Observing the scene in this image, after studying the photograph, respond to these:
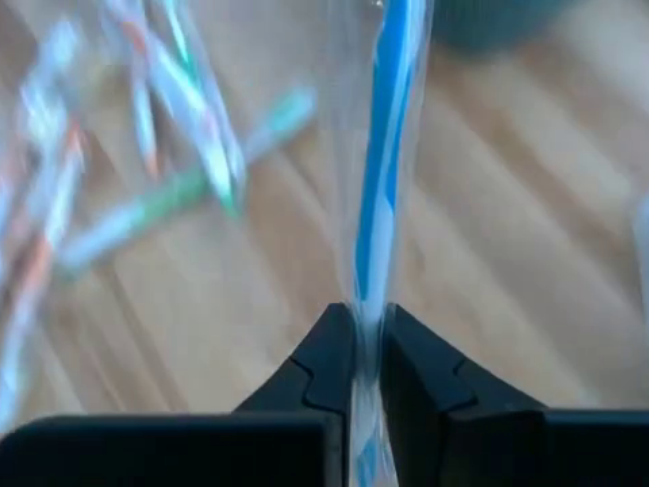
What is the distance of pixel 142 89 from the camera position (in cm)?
26.4

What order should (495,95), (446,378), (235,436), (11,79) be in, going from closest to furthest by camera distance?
(235,436) < (446,378) < (495,95) < (11,79)

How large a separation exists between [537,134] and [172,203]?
202 millimetres

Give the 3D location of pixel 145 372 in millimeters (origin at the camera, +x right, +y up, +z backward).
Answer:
(-97, -70, -235)

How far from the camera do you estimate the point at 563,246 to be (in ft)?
0.70

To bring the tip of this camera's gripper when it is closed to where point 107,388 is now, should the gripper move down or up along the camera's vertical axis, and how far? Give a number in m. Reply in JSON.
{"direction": "down", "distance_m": 0.061}

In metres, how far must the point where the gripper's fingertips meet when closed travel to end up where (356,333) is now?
0.02

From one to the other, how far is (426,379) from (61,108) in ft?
0.94

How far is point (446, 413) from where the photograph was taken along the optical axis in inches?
2.24

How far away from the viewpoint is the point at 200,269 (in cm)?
24.2

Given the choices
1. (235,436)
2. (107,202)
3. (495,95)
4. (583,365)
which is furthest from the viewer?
(107,202)

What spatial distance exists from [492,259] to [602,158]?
76 mm

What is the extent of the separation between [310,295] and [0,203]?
19.9 cm

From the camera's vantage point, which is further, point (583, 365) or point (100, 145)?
point (100, 145)

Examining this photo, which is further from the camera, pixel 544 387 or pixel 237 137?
pixel 237 137

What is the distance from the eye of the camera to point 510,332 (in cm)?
21.0

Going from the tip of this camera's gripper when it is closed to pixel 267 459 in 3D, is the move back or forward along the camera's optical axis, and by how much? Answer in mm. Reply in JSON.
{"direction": "back", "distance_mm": 74}

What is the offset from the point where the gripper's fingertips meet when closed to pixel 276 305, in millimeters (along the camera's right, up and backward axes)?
(-36, -14, -122)

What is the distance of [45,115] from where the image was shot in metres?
0.26

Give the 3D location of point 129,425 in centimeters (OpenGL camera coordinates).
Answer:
(-1.5, -1.4, -3.4)

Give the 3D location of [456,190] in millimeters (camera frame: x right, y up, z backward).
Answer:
(69, 28, -228)

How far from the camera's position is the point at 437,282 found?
0.22 meters

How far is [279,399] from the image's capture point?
0.06m

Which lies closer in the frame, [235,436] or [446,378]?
[235,436]

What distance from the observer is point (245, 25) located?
0.885 ft

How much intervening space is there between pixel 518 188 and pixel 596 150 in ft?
0.14
